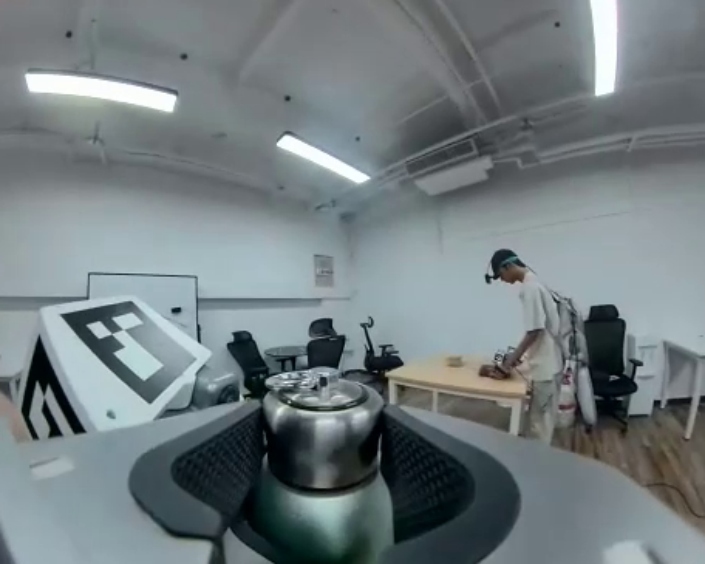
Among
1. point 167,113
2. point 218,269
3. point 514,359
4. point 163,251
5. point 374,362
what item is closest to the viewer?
point 514,359

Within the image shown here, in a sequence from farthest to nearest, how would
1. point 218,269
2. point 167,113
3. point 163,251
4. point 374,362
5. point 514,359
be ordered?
point 374,362 > point 218,269 > point 163,251 > point 167,113 > point 514,359

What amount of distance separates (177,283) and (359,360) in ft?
11.266

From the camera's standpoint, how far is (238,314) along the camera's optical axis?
3005 mm

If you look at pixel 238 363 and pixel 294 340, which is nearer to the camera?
pixel 238 363

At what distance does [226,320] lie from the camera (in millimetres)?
2859

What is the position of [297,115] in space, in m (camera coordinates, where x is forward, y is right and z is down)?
(2.329, -0.581, -1.931)

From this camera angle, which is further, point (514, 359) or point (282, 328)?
point (282, 328)

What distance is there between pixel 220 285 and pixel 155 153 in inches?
72.49

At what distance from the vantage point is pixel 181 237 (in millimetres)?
2469

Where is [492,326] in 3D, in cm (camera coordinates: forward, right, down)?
(294.2, 190.9, 58.5)

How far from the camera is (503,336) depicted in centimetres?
283.9

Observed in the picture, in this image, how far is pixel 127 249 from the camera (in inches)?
77.59

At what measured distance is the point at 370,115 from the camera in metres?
2.496

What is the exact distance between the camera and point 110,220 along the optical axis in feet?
5.983

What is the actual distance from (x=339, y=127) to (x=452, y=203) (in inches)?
76.47

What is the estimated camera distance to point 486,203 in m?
3.037

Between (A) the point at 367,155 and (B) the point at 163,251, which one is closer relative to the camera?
(B) the point at 163,251

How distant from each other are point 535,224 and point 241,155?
155.11 inches

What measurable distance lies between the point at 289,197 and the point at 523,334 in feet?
13.261

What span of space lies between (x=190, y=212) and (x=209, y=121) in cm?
117.3

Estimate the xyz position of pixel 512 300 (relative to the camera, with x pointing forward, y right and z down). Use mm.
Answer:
(2784, 2094, 220)

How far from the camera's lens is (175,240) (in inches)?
94.87
